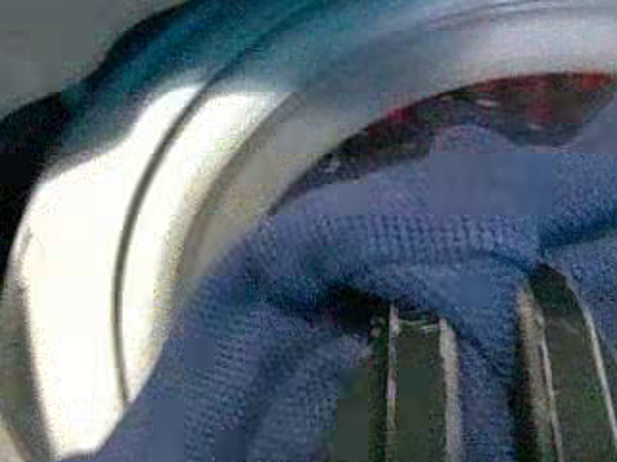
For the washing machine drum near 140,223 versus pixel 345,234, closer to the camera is pixel 345,234.
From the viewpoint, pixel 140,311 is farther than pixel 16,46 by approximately 49 mm.
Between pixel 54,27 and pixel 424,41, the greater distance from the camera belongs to pixel 424,41.
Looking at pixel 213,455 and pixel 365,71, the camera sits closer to pixel 213,455.
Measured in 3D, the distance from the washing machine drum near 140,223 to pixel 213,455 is 247 mm.
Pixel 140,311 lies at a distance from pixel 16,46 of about 113 mm.
